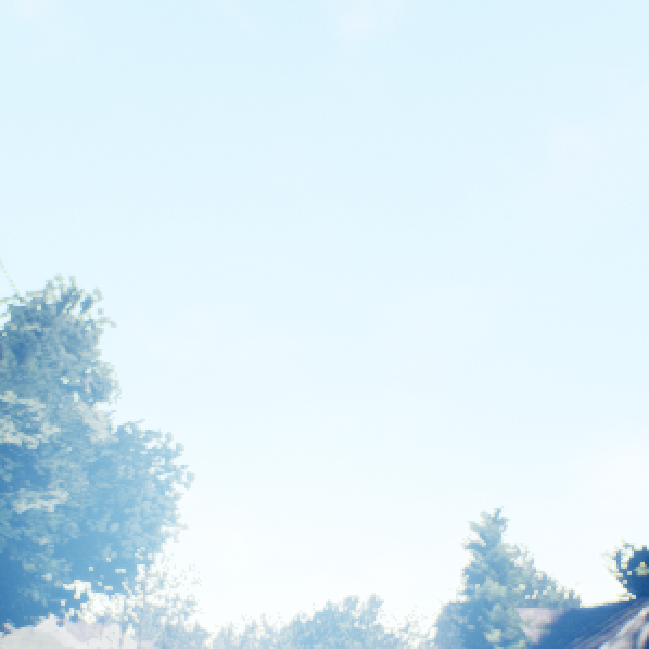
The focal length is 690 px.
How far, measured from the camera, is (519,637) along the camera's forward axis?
44.9 meters

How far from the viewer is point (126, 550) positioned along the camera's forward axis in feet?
100

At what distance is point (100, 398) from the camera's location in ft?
132

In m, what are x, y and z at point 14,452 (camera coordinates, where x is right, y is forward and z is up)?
(-11.47, 24.83, -4.86)

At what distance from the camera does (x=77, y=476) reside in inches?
1037

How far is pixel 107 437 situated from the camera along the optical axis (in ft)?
104

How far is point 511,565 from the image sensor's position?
154 feet

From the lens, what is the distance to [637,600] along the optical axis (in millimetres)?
52977

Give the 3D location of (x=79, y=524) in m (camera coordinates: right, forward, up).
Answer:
(-10.76, 28.90, -8.85)

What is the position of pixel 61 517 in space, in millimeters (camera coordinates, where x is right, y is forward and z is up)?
(-11036, 27722, -8207)

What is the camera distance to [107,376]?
40702mm

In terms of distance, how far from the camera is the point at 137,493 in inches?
1224
